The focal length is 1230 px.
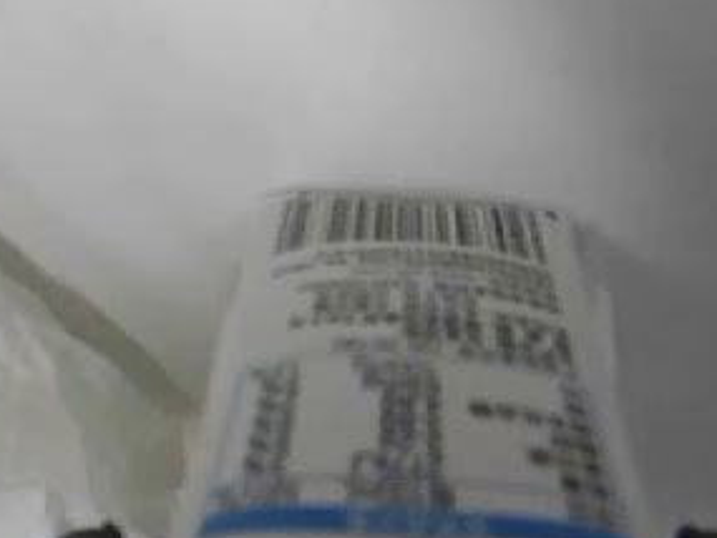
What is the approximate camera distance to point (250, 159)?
0.521 ft

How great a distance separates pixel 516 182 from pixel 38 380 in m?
0.066

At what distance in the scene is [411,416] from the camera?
4.00 inches

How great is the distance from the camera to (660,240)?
159 millimetres

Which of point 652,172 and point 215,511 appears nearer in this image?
point 215,511

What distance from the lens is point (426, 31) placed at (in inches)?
5.94

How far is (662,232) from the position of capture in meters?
0.159

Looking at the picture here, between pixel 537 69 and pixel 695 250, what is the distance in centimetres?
3.2

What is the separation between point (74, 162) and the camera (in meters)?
0.161

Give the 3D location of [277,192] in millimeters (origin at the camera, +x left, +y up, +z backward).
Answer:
(10, 10, -160)

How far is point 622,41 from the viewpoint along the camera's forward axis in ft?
0.492

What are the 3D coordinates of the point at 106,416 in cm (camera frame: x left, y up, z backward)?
(3.2, -1.9, -15.9)

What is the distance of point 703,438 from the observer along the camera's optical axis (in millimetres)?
170

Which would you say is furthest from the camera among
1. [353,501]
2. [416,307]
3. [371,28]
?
[371,28]

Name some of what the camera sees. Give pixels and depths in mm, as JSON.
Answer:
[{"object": "carton", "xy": [418, 458], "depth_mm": 95}]

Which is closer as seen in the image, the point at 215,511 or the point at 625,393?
the point at 215,511

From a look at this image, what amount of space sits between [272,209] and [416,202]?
18mm
